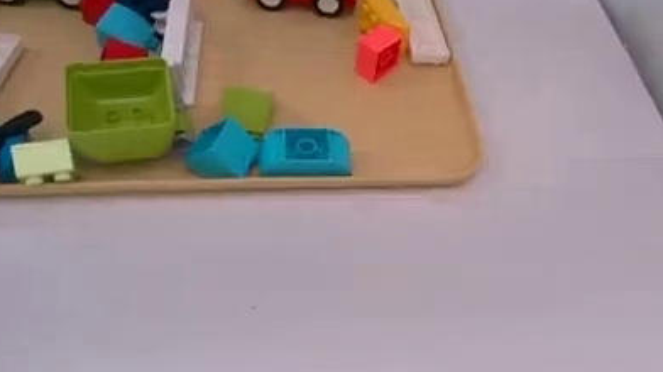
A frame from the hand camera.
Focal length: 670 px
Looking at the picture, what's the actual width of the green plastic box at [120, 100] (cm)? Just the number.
6.7
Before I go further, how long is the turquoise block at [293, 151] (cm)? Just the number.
5.9
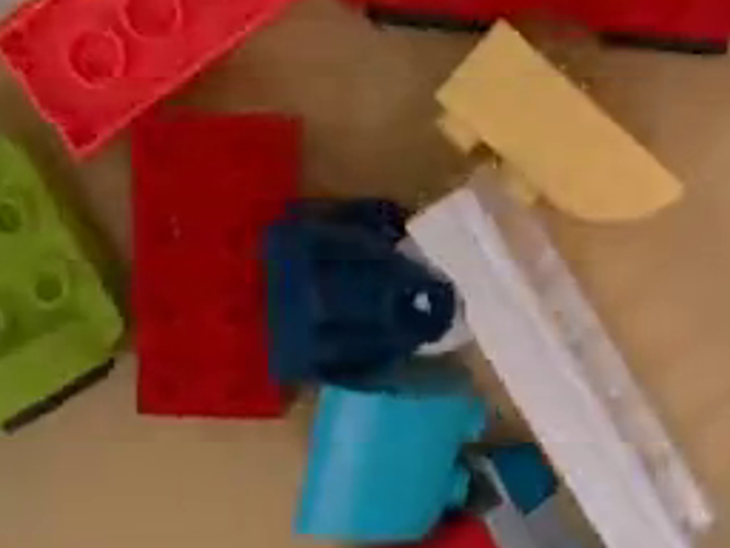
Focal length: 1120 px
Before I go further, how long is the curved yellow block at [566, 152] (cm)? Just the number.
4.5
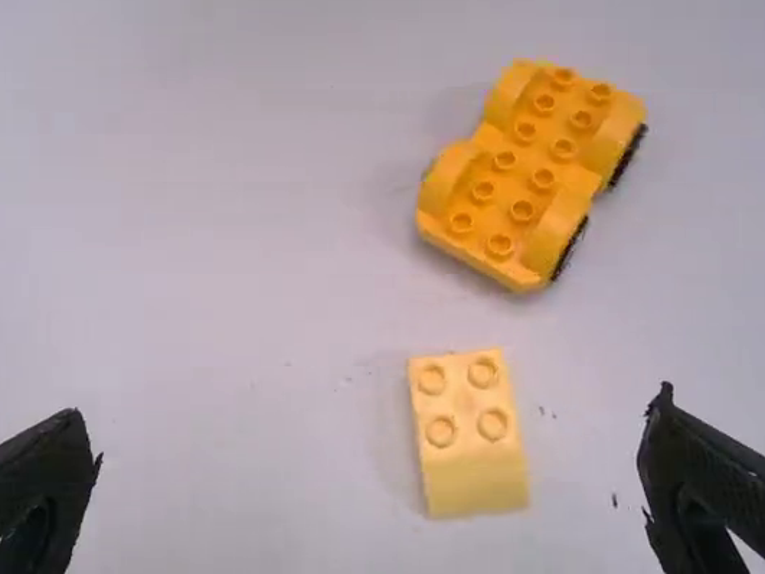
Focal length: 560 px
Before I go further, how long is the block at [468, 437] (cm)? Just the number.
4.9
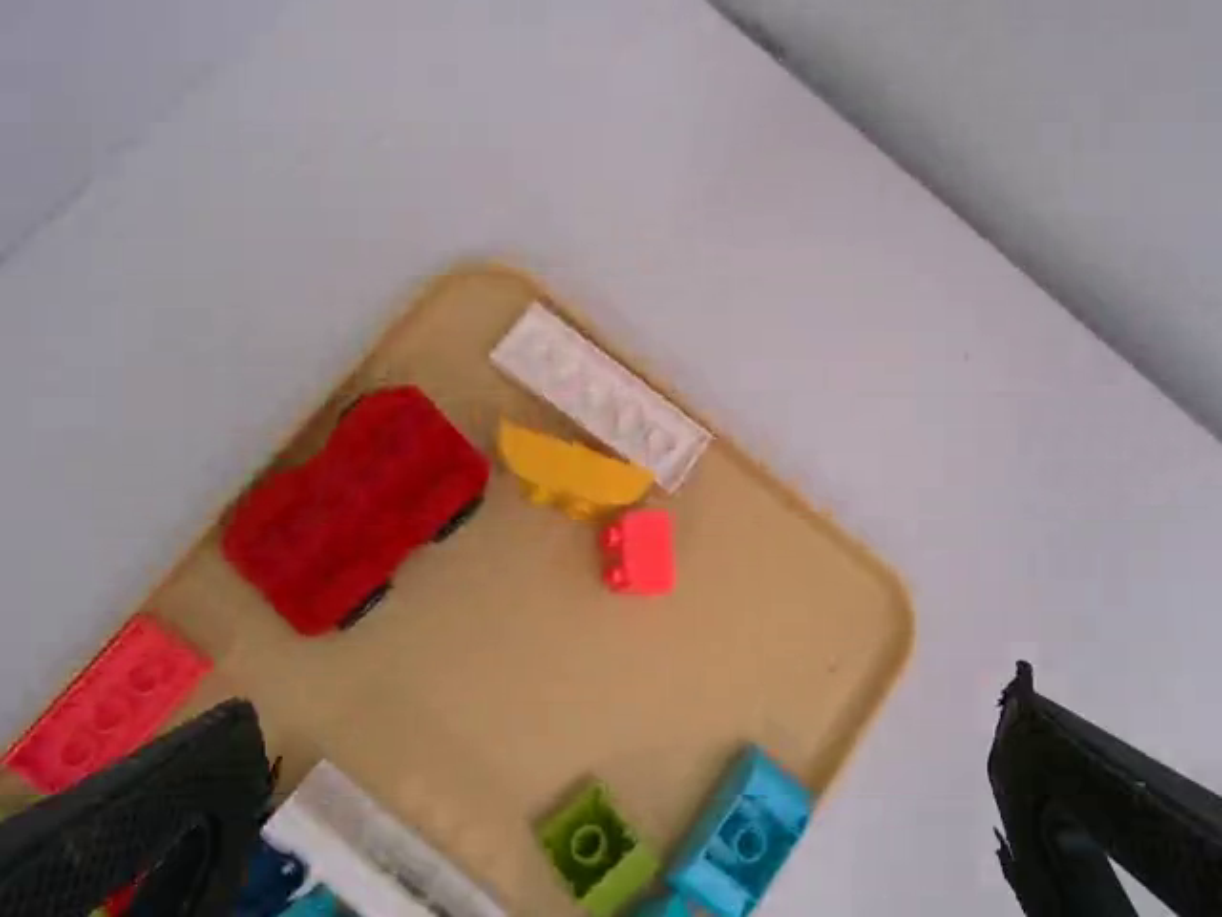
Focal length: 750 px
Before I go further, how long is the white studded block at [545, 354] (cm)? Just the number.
9.8
